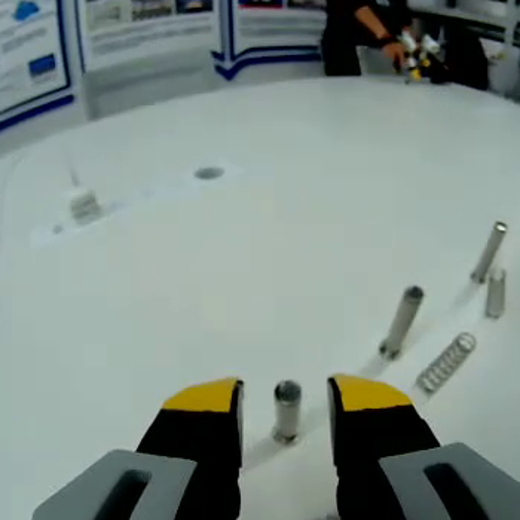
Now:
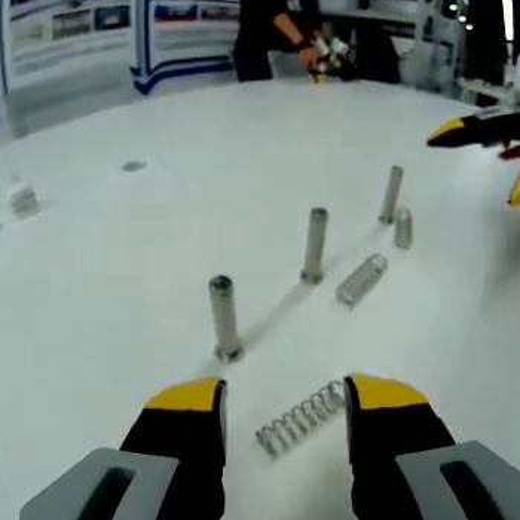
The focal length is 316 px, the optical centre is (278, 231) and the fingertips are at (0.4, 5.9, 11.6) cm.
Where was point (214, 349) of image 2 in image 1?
[272, 432]
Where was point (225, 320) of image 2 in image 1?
[287, 419]
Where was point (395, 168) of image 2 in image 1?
[498, 224]
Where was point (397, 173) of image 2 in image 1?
[500, 230]
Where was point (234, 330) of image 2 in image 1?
[294, 425]
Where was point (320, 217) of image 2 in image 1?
[414, 299]
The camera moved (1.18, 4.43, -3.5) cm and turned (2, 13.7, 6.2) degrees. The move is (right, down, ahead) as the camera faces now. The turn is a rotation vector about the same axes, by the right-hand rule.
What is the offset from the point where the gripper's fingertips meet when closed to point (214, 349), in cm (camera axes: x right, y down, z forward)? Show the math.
Same point in image 1: (272, 432)
Lens distortion: too large to triangulate
Depth ≈ 18.0 cm
Right of the camera ≈ -3.9 cm
Down from the camera ≈ 7.2 cm
From the fingertips = (right, down, depth) − fingertips = (-3.9, 7.2, 18.0) − (0.4, 5.9, 11.6) = (-4.3, 1.3, 6.4) cm
Between the fingers? no
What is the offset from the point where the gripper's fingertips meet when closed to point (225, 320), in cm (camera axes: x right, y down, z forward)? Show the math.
Same point in image 1: (287, 419)
Lens distortion: too large to triangulate
Depth ≈ 15.3 cm
Right of the camera ≈ -2.7 cm
Down from the camera ≈ 4.5 cm
From the fingertips = (right, down, depth) − fingertips = (-2.7, 4.5, 15.3) − (0.4, 5.9, 11.6) = (-3.1, -1.4, 3.7) cm
Between the fingers? no
